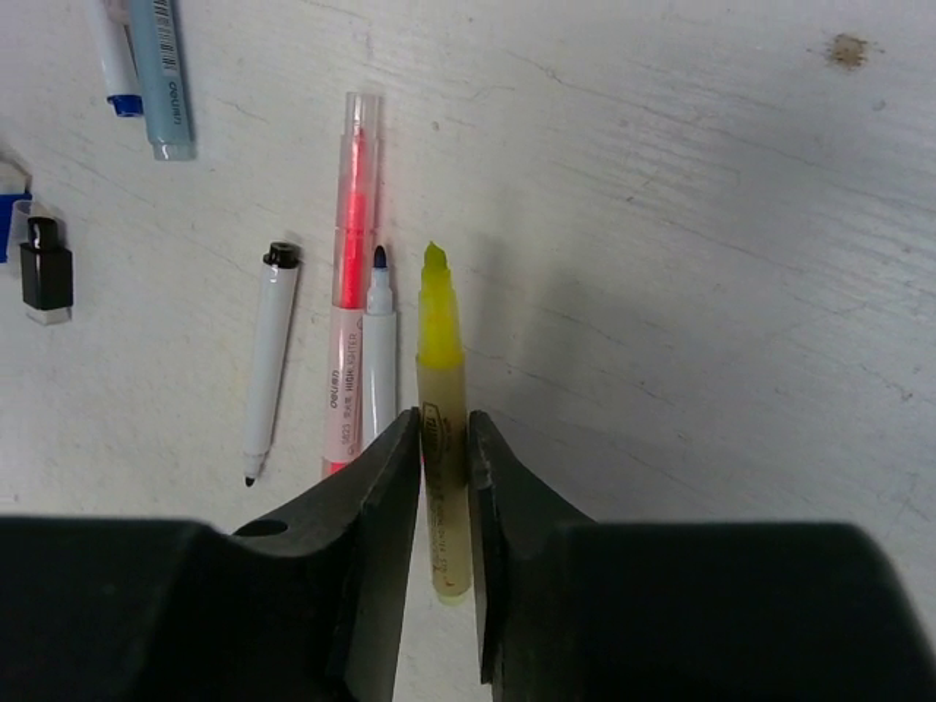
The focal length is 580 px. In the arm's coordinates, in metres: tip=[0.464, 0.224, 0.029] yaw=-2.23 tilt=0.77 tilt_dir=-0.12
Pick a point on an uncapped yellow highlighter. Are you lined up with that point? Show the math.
Uncapped yellow highlighter: at (440, 337)
Where the gripper would land, going straight down: (460, 412)
Gap right in the image ~ 0.007 m (measured in the arm's xy plane; from this camera angle, the point appears left of the landing spot)
Gap up in the image ~ 0.027 m
Image right, in the arm's axes = (cos(yaw), sin(yaw)) = (cos(-2.23), sin(-2.23)) = (-0.612, -0.790)
Image up, in the arm's axes = (-sin(yaw), cos(yaw)) = (0.790, -0.612)
Move = gap right * image right + gap up * image up = 0.007 * (-0.612, -0.790) + 0.027 * (0.790, -0.612) = (0.017, -0.022) m
New position = tip + move = (0.464, 0.224) + (0.017, -0.022) = (0.481, 0.202) m
Distance to move = sqrt(0.017**2 + (-0.022)**2) = 0.028 m
Lined up (within 0.02 m)? 0.028 >= 0.02, so no
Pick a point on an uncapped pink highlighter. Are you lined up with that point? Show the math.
Uncapped pink highlighter: at (353, 280)
Where the gripper would land, going straight down: (460, 412)
Gap right in the image ~ -0.028 m
Gap up in the image ~ 0.036 m
Image right, in the arm's axes = (cos(yaw), sin(yaw)) = (cos(-2.23), sin(-2.23)) = (-0.612, -0.790)
Image up, in the arm's axes = (-sin(yaw), cos(yaw)) = (0.790, -0.612)
Move = gap right * image right + gap up * image up = -0.028 * (-0.612, -0.790) + 0.036 * (0.790, -0.612) = (0.046, 0.000) m
New position = tip + move = (0.464, 0.224) + (0.046, 0.000) = (0.510, 0.224) m
Distance to move = sqrt(0.046**2 + 0.000**2) = 0.046 m
Lined up (within 0.02 m)? 0.046 >= 0.02, so no
